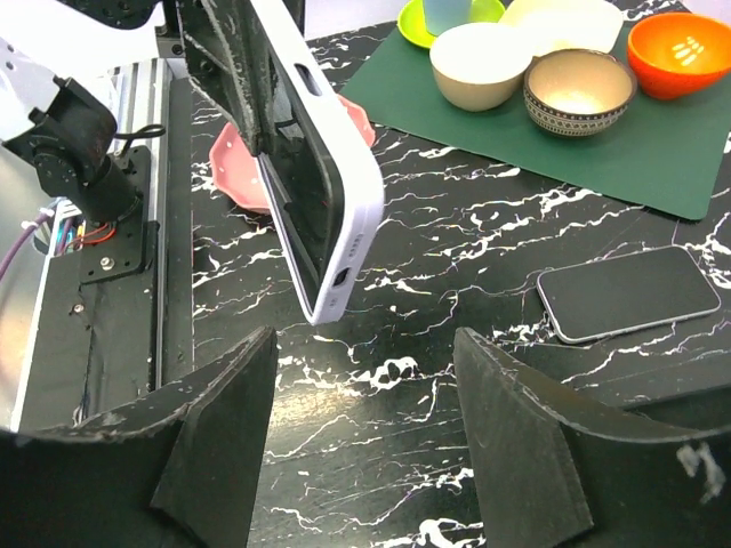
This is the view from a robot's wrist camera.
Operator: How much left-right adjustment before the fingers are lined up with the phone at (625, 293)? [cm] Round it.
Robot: Right by 23 centimetres
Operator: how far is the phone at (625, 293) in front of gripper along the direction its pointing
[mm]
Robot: ~165 millimetres
